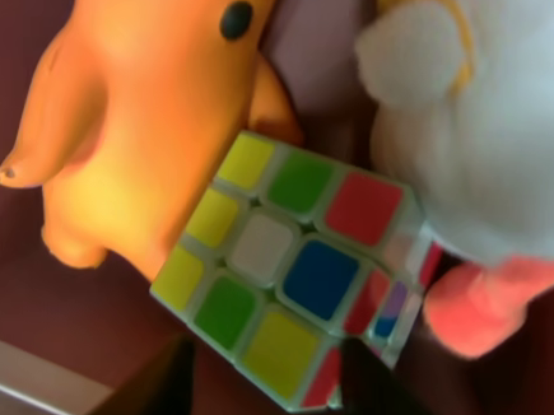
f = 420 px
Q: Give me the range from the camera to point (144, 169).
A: 11.0 centimeters.
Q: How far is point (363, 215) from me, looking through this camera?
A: 9.5 centimeters.
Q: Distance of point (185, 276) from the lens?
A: 10.9 centimeters.
